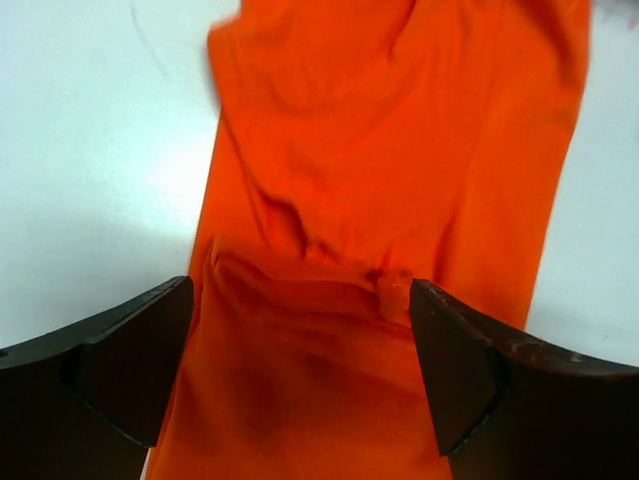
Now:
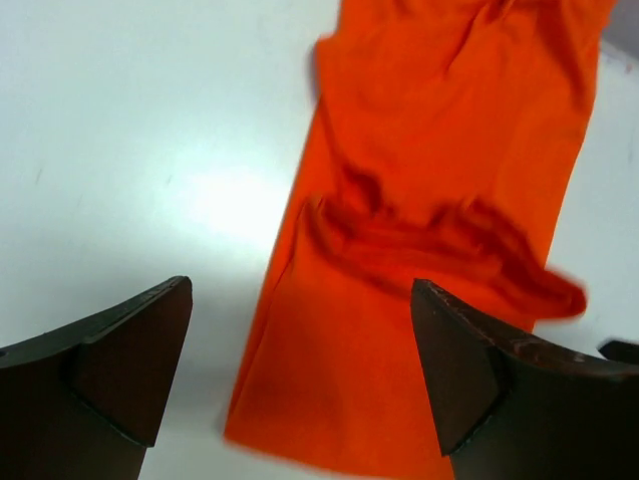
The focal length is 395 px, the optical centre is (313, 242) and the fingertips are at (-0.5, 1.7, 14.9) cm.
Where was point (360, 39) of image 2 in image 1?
[267, 20]
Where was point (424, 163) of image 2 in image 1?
[367, 175]
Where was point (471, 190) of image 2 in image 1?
[433, 203]
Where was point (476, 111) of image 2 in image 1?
[434, 99]
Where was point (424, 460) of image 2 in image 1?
out of view
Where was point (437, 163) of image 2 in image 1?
[385, 173]
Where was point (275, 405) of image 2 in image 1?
out of view
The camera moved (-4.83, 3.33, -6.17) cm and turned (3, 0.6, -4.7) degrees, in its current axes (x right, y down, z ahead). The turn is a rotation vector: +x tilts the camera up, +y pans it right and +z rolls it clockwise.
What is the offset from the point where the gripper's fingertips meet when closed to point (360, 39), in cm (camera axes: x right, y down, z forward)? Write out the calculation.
In image 1: (267, 20)
Lens distortion: small
Corrected for the turn = (267, 20) rotated by (-3, -0.6, 4.7) degrees = (281, 43)
Disparity in x = 281 - 360 = -79 px
Pixels from centre = 281 - 313 = -32 px
Depth = (focal length * move right - pixels from centre * move ahead) / disparity = (395 * (-4.83) - (-32) * (-6.17)) / (-79) = (-1907.85 - 197.44) / (-79) = -2105.29 / (-79) = 26.6 cm
Right of the camera = (x - centre x) * depth / focal length = (360 - 313) * 26.6 / 395 = 3.2 cm
Down from the camera = (y - centre y) * depth / focal length = (39 - 242) * 26.6 / 395 = -13.7 cm
Offset = (right, down, depth) - fingertips = (3.2, -13.7, 26.6) - (-0.5, 1.7, 14.9) = (3.7, -15.4, 11.7) cm
Between the fingers? no
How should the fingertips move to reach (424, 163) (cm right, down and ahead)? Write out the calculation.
In image 1: (367, 175)
Lens distortion: small
Corrected for the turn = (367, 175) rotated by (-3, -0.6, 4.7) degrees = (367, 201)
Disparity in x = 367 - 424 = -57 px
Pixels from centre = 367 - 313 = 54 px
Depth = (focal length * move right - pixels from centre * move ahead) / disparity = (395 * (-4.83) - 54 * (-6.17)) / (-57) = (-1907.85 - (-333.18)) / (-57) = -1574.67 / (-57) = 27.6 cm
Right of the camera = (x - centre x) * depth / focal length = (424 - 313) * 27.6 / 395 = 7.8 cm
Down from the camera = (y - centre y) * depth / focal length = (163 - 242) * 27.6 / 395 = -5.5 cm
Offset = (right, down, depth) - fingertips = (7.8, -5.5, 27.6) - (-0.5, 1.7, 14.9) = (8.3, -7.2, 12.7) cm
Between the fingers? no
